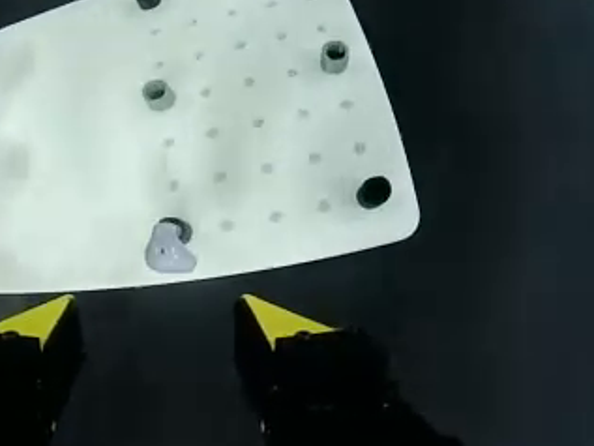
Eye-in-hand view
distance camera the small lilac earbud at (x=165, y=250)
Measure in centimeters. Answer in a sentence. The z-distance from the camera to the small lilac earbud at (x=165, y=250) is 12.4 cm.
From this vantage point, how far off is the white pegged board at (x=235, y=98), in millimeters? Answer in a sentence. From where the picture was taken, the white pegged board at (x=235, y=98) is about 165 mm away.
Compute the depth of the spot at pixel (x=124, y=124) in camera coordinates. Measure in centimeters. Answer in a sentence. Along the camera's viewing axis, the spot at pixel (x=124, y=124) is 16.1 cm out.
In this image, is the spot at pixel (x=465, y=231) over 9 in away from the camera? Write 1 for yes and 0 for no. 0
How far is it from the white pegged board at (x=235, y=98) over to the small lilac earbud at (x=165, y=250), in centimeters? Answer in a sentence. The small lilac earbud at (x=165, y=250) lies at a distance from the white pegged board at (x=235, y=98) of about 7.7 cm.
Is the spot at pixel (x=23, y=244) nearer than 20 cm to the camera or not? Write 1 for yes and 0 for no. 1
